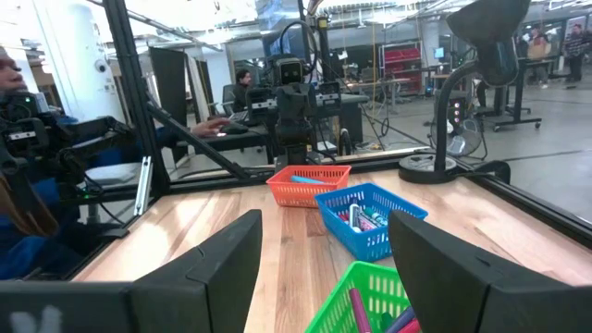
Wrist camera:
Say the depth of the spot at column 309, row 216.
0.564 m
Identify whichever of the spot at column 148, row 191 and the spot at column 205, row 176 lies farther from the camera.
the spot at column 205, row 176
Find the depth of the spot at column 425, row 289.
0.081 m
